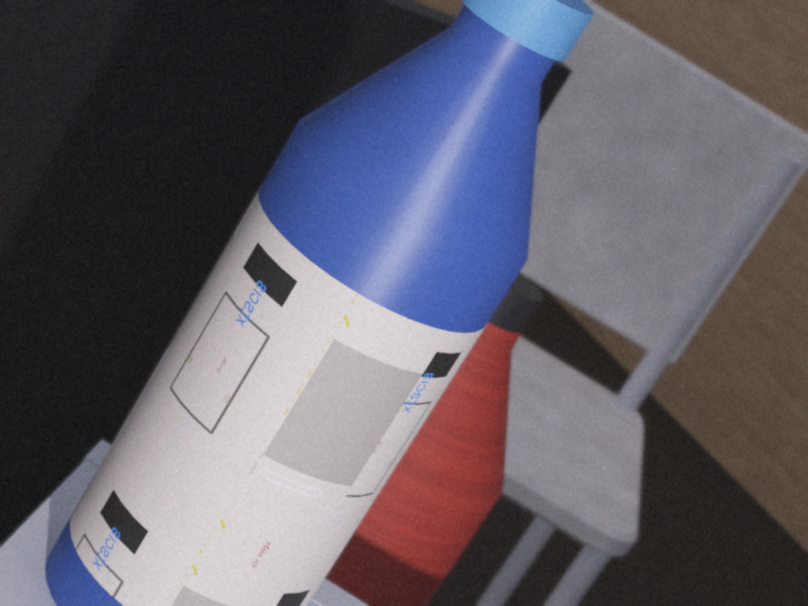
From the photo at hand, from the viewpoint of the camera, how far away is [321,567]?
1.632ft

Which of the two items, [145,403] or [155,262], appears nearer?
[145,403]

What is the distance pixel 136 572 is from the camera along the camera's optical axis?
0.48 metres

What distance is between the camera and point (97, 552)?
0.49 m

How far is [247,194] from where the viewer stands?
93.9 cm

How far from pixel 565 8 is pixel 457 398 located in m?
0.33

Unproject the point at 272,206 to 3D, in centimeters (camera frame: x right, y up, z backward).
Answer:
(-3.2, 2.3, -46.7)

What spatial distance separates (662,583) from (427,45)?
2808mm

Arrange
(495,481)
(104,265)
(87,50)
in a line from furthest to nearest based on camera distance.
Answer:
(104,265) → (87,50) → (495,481)

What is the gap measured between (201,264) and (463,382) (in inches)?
9.15

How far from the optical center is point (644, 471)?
11.861 feet

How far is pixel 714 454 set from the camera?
3.91 metres

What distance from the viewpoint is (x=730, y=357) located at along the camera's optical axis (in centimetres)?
392.7

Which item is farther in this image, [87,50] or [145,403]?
[87,50]

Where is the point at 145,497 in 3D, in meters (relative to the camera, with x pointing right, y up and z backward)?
(-0.065, -0.049, -0.483)

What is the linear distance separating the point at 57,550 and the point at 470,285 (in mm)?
137

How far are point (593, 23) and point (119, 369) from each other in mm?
1349

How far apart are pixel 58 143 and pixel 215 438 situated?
40.9 cm

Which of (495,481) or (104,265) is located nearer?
(495,481)

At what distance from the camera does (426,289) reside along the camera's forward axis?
45.6 cm

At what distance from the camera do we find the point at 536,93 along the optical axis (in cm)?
46.5

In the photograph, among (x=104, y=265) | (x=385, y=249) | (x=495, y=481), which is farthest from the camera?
(x=104, y=265)

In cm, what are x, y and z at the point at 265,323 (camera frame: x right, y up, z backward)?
(-3.3, -0.5, -46.4)
